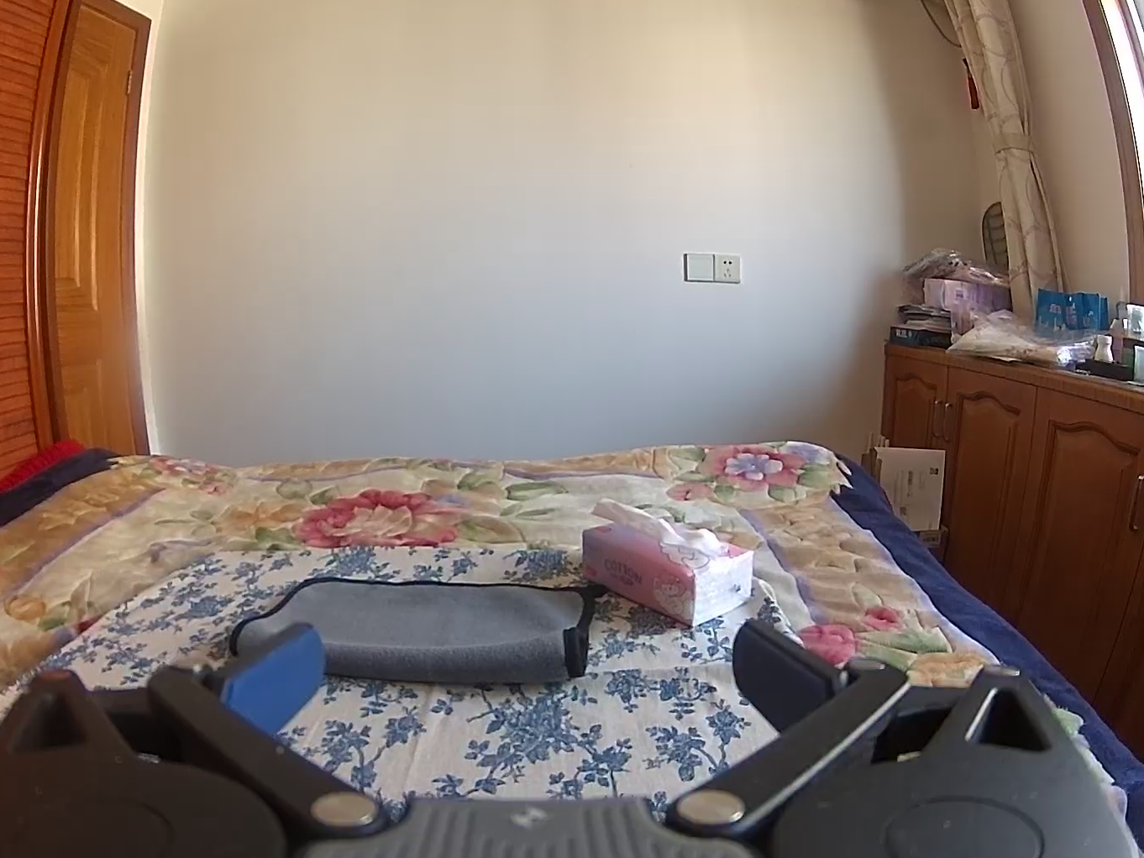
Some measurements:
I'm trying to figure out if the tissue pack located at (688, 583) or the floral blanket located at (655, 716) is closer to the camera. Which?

the floral blanket

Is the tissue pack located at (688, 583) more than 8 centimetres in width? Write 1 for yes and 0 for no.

0

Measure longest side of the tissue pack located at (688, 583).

17.3 centimetres

